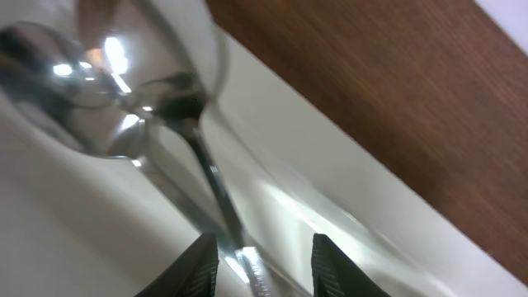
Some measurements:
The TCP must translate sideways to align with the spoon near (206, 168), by 28 millimeters left.
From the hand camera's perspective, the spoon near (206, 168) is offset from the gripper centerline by 6 millimeters up.
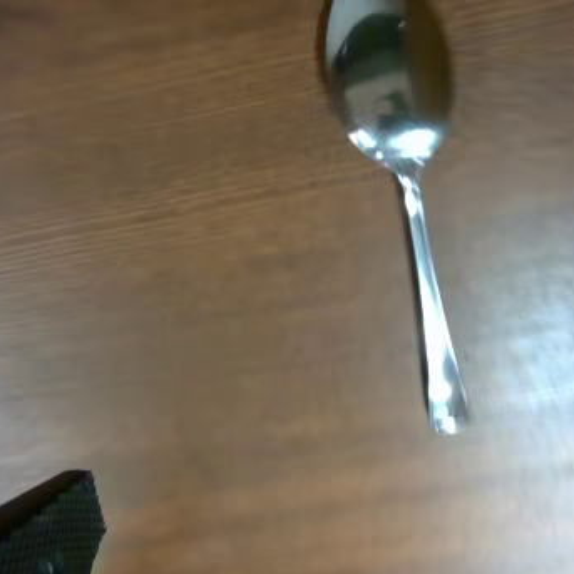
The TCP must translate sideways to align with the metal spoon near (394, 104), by 13 millimeters right.
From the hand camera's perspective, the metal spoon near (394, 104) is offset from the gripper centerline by 55 millimeters up.
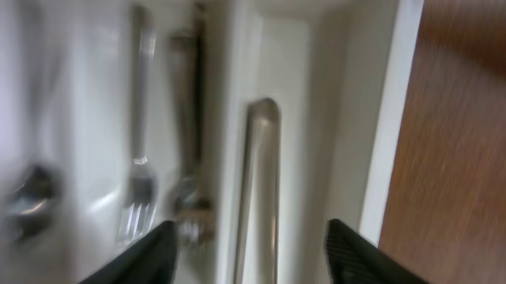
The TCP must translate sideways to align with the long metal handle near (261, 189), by 7 millimeters right.
